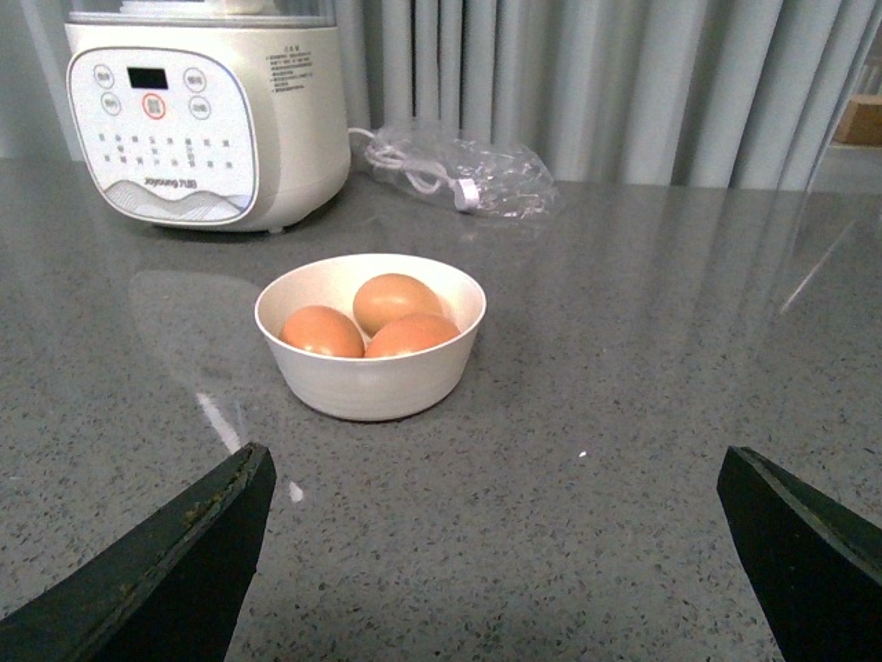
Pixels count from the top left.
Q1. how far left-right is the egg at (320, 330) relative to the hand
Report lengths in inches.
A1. 2.7 in to the left

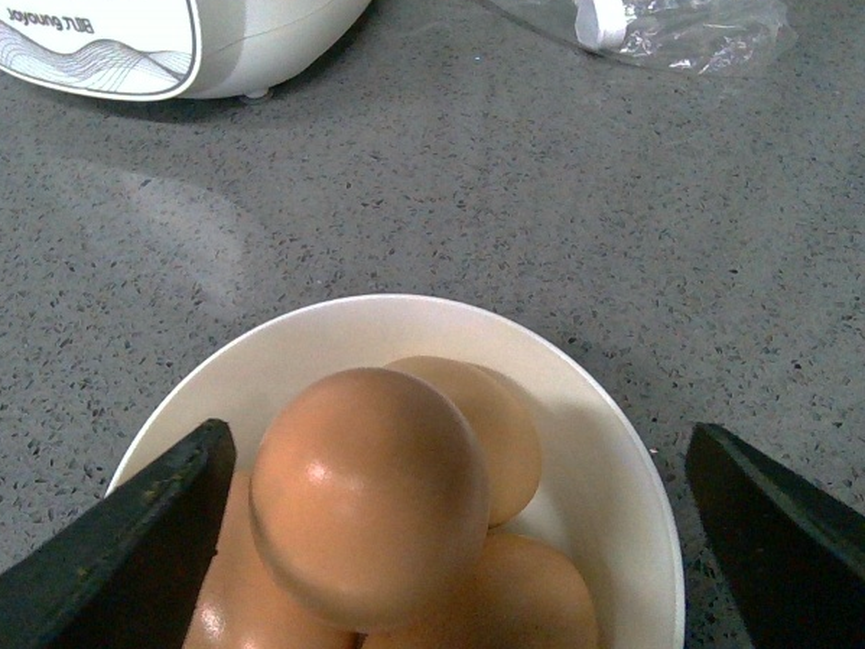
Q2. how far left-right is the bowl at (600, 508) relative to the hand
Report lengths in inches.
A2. 1.4 in to the right

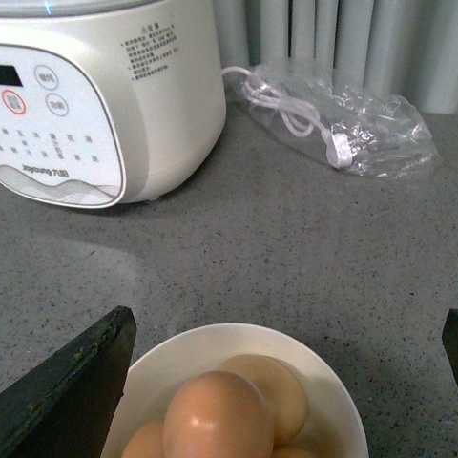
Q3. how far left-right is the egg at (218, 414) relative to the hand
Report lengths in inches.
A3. 0.8 in to the left

